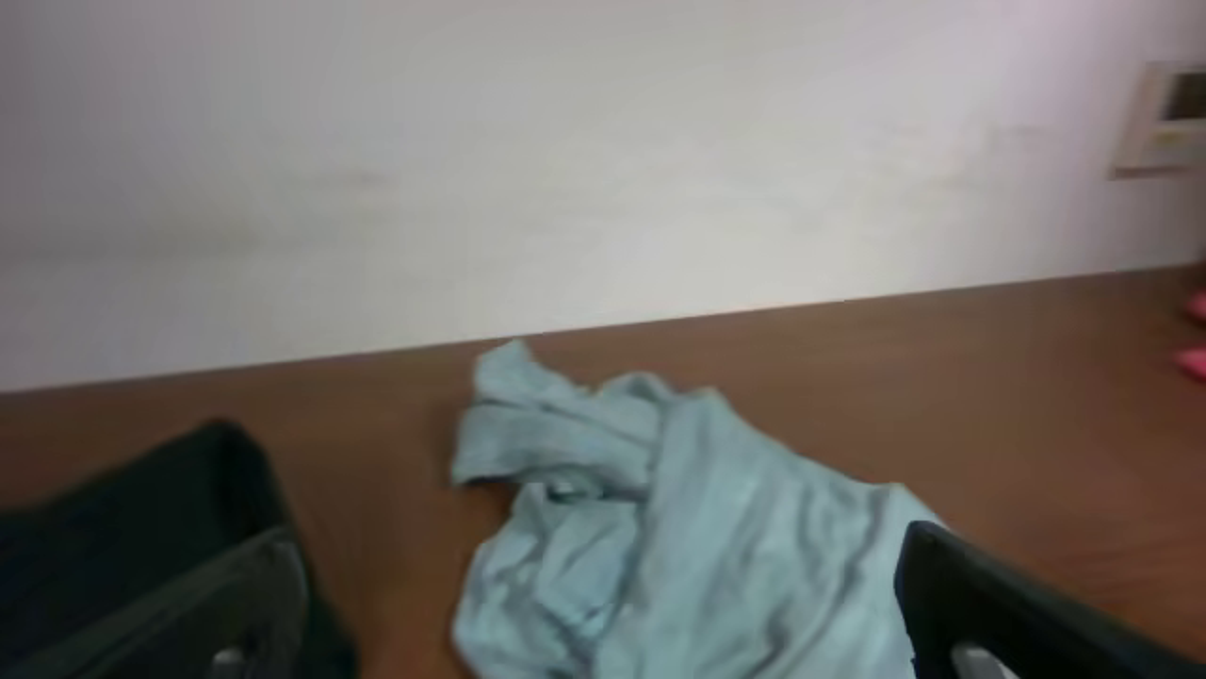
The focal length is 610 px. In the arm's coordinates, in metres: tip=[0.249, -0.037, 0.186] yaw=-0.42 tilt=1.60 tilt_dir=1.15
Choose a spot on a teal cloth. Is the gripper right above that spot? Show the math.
Teal cloth: at (688, 559)
Spot straight below the gripper: below the image
Offset right in the image ≈ 0.043 m
Offset up in the image ≈ 0.167 m
Image right, in the arm's axes = (cos(yaw), sin(yaw)) = (cos(-0.42), sin(-0.42)) = (0.913, -0.408)
Image up, in the arm's axes = (-sin(yaw), cos(yaw)) = (0.408, 0.913)
Move = offset right · image right + offset up · image up = 0.043 · (0.913, -0.408) + 0.167 · (0.408, 0.913) = (0.107, 0.135) m
Goal = tip + move = (0.249, -0.037) + (0.107, 0.135) = (0.356, 0.098) m
Length of the move = √(0.107² + 0.135²) = 0.172 m
Lined up (within 0.02 m)? 0.172 ≥ 0.02, so no
